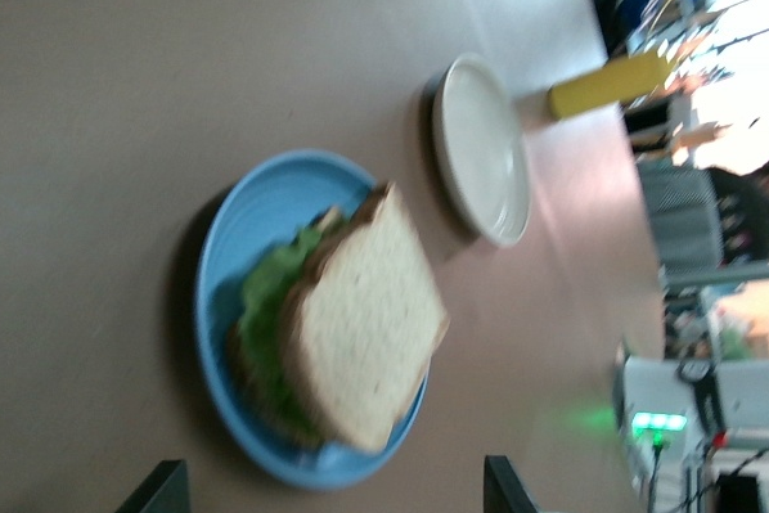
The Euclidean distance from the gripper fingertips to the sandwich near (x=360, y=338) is 0.102 meters.
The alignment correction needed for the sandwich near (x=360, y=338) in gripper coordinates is 0.005 meters to the right and 0.023 meters up.
